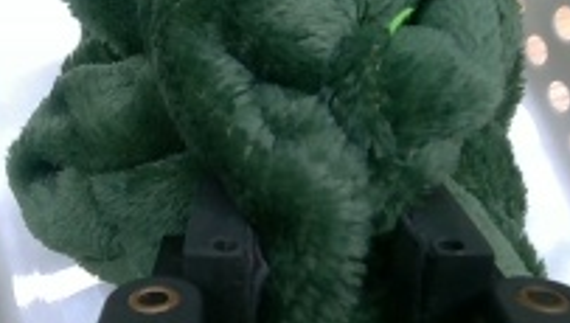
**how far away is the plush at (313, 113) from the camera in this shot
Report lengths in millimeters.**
The depth is 79 mm.

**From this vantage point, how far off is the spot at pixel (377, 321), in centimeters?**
9 cm from the camera.

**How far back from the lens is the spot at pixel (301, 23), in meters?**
About 0.08 m.

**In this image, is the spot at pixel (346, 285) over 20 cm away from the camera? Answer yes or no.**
no

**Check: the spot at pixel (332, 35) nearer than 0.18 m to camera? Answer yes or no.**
yes

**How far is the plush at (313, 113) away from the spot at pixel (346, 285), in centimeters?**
Looks like 2 cm.

